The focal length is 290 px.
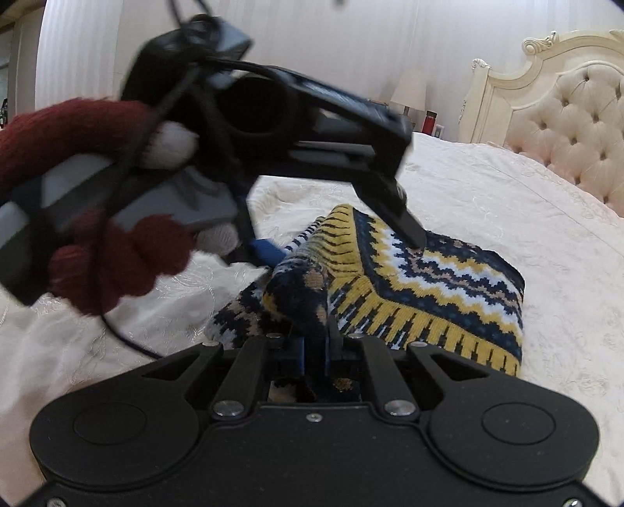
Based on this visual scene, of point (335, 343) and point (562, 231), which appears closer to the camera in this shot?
point (335, 343)

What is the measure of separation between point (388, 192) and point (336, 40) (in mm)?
1463

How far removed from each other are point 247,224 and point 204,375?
0.312ft

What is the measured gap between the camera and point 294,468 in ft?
0.13

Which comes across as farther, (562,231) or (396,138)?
(562,231)

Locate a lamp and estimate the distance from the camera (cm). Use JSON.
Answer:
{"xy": [408, 91], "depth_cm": 130.5}

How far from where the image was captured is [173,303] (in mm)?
202

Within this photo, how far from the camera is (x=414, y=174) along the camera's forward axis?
0.55 m

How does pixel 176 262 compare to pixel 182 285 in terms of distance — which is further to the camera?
pixel 182 285

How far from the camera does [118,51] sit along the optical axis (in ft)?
2.53

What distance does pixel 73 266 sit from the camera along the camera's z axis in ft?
0.25

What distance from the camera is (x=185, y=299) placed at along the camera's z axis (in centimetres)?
20.8

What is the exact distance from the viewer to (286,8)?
3.120 feet

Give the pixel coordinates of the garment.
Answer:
[429, 281]

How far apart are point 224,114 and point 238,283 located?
5.96 inches

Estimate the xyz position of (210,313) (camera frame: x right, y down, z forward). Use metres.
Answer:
(-0.079, 0.042, 0.202)

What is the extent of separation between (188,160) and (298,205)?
271 millimetres

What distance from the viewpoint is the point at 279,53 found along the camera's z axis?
1.08m

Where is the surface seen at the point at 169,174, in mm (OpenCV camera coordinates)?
(-58, -32, 100)
